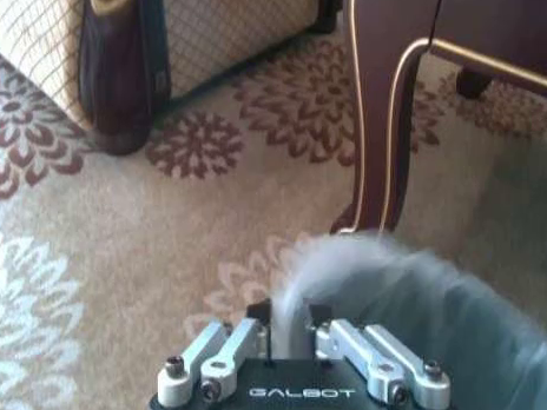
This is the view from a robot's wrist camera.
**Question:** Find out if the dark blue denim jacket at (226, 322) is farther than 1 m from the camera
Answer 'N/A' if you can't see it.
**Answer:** N/A

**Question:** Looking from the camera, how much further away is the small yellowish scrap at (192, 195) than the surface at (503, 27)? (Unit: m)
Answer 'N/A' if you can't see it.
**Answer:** N/A

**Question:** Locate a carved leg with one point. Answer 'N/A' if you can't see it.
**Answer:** (377, 127)

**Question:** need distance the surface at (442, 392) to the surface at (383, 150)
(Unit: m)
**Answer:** 0.449 m

